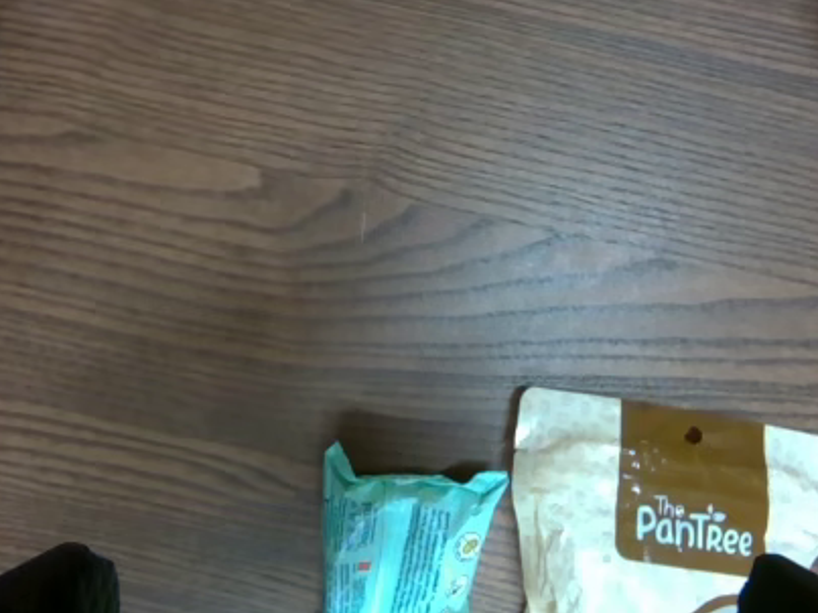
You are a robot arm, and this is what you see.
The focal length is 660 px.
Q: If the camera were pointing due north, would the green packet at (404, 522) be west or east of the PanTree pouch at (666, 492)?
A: west
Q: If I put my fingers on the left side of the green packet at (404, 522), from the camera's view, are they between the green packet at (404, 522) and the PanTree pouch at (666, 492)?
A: no
